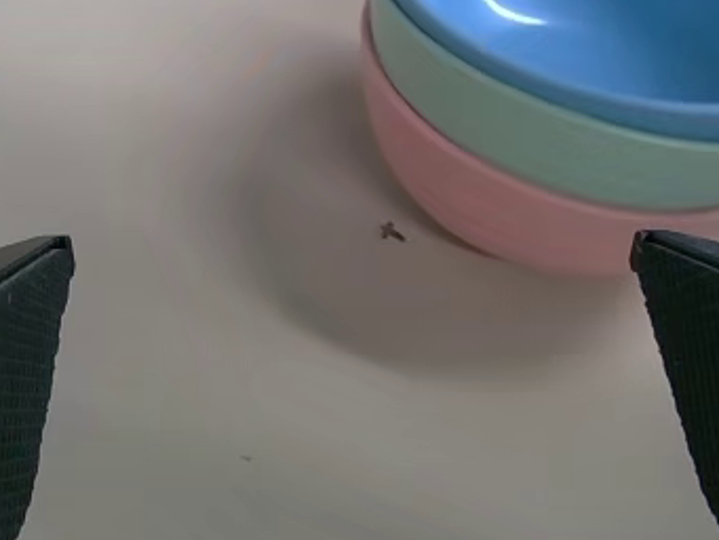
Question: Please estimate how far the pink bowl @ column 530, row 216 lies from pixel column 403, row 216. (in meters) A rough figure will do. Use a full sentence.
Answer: The distance of the pink bowl @ column 530, row 216 from pixel column 403, row 216 is about 0.06 m.

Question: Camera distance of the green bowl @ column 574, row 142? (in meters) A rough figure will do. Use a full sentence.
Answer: From the lens, the green bowl @ column 574, row 142 is about 0.19 m away.

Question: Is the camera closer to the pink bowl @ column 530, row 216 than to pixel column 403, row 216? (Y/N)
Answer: Y.

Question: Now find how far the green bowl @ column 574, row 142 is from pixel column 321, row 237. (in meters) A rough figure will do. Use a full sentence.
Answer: A straight line from pixel column 321, row 237 to the green bowl @ column 574, row 142 would be 0.09 m long.

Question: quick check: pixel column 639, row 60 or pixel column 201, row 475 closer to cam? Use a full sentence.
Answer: In this photo, of pixel column 639, row 60 and pixel column 201, row 475, the one closer to the camera is pixel column 201, row 475.

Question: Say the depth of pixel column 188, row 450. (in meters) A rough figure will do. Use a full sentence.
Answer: The z-distance from the camera to pixel column 188, row 450 is 0.20 m.

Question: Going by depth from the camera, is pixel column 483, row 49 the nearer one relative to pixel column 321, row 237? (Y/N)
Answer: Y.

